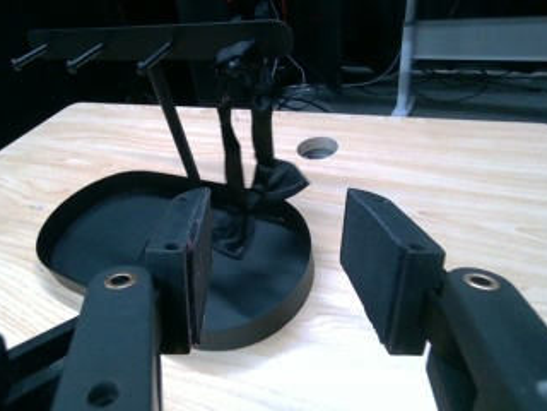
Find which of the tray at pixel (81, 257) and the point at (313, 47) lies farther from the camera. Use a full sentence.
Of the tray at pixel (81, 257) and the point at (313, 47), the one farther from the camera is the point at (313, 47).

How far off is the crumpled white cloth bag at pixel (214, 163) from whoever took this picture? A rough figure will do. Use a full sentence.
The camera can't see the crumpled white cloth bag from here.

Where in the image can you see any bar?
(158, 40)

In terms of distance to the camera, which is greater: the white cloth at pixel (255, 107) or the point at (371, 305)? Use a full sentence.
I'd need a view that shows the white cloth, and this one doesn't.

